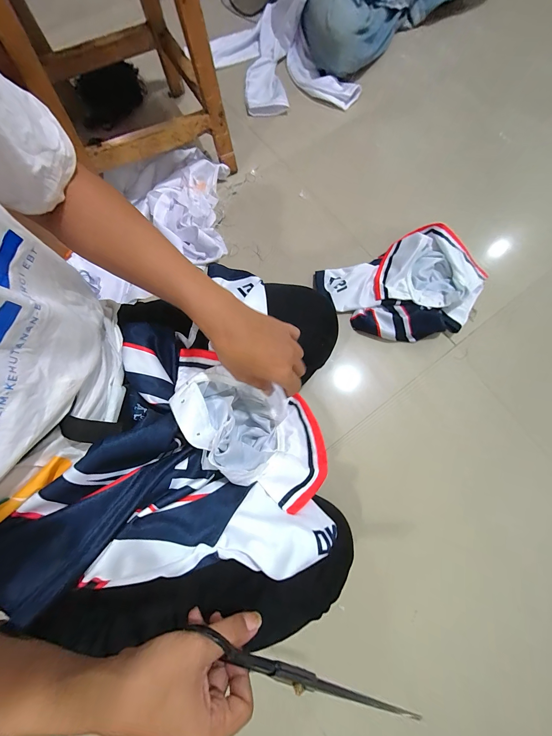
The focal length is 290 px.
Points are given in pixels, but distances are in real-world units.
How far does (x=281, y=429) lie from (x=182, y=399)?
19.4cm

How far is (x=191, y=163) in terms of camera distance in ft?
2.071

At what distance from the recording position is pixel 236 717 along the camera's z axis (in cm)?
24.9

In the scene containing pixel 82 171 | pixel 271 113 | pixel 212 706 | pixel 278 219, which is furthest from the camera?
pixel 271 113

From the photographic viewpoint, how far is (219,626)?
10.61 inches

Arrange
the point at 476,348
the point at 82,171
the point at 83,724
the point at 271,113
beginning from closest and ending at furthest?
the point at 83,724, the point at 82,171, the point at 476,348, the point at 271,113

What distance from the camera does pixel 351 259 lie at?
0.617 m

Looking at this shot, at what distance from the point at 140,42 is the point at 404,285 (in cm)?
79.1

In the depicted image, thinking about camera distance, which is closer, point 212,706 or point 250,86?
point 212,706

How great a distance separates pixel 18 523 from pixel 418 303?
0.655 meters

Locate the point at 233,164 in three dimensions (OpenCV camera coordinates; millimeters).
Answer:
(-98, -472, 666)

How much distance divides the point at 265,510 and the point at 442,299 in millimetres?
510

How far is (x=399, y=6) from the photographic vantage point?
77.3 centimetres

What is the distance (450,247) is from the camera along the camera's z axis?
2.014 ft

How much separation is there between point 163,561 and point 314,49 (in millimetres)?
1161

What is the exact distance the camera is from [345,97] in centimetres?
74.1

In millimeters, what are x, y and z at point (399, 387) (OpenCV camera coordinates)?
(232, 36, 540)

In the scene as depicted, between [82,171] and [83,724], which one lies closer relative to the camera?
[83,724]

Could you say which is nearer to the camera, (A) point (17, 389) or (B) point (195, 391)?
(A) point (17, 389)

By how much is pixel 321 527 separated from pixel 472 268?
1.935ft

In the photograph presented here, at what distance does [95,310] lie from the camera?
1.151 ft

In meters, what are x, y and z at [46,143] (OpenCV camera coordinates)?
(-0.212, -0.207, 0.264)

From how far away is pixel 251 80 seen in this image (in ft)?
2.500
